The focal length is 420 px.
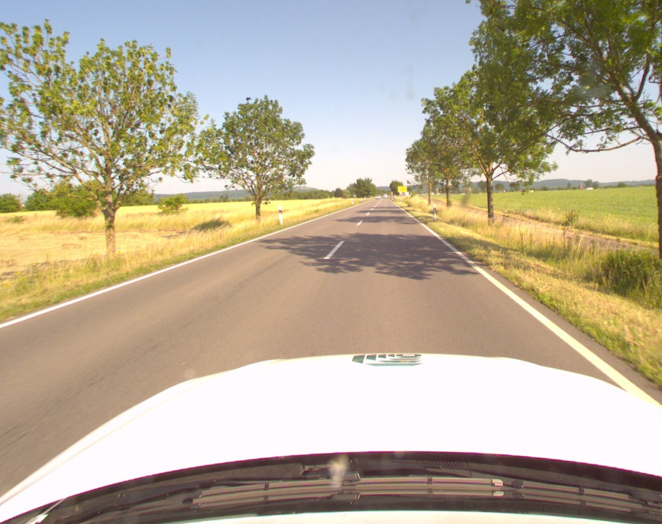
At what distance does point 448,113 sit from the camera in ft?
62.9

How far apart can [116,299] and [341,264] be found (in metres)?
4.39

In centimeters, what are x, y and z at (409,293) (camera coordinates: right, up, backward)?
(125, -48, -668)

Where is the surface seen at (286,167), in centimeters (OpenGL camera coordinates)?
(-263, 575, -2604)

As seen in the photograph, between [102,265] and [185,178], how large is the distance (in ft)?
11.6

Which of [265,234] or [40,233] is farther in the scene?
[40,233]

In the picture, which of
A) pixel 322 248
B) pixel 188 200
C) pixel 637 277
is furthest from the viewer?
pixel 188 200

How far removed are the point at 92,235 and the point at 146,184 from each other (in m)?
31.2

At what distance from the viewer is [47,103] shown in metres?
11.0

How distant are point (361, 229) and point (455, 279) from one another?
37.8 ft

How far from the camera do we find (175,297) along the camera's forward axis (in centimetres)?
717

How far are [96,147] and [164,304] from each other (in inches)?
379

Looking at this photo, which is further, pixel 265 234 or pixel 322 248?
pixel 265 234

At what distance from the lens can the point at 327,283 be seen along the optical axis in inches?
302

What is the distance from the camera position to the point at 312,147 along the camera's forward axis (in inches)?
1065

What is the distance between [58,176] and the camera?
12.6 metres

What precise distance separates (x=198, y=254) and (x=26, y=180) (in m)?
5.30

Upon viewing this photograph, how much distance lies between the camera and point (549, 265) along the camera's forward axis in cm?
980

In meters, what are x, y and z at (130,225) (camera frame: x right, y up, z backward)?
(-18.36, 3.60, -42.09)

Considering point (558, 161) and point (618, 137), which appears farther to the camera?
point (558, 161)

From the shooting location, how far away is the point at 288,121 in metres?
26.2

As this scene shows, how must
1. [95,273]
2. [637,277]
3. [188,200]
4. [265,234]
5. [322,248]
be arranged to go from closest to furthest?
[637,277] → [95,273] → [322,248] → [265,234] → [188,200]

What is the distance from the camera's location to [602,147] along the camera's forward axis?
7.35 meters
